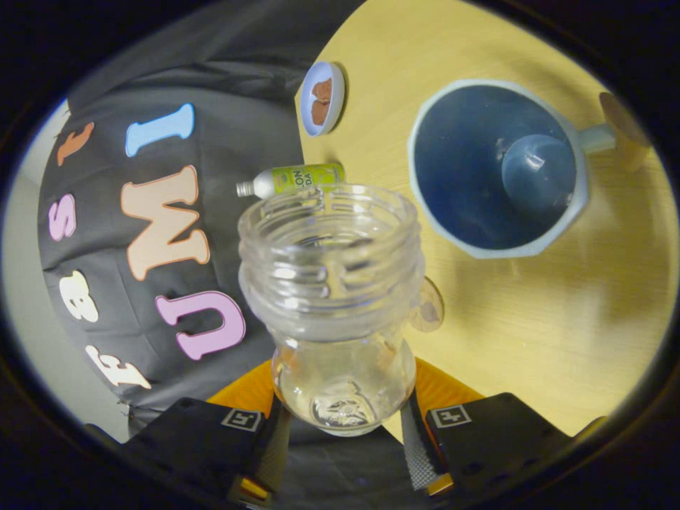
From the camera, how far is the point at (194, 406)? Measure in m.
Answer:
0.060 m from the camera.
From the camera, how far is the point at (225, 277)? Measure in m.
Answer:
0.664 m from the camera.
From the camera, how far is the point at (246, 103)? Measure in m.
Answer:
0.568 m from the camera.
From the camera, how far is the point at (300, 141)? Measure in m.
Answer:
0.666 m from the camera.
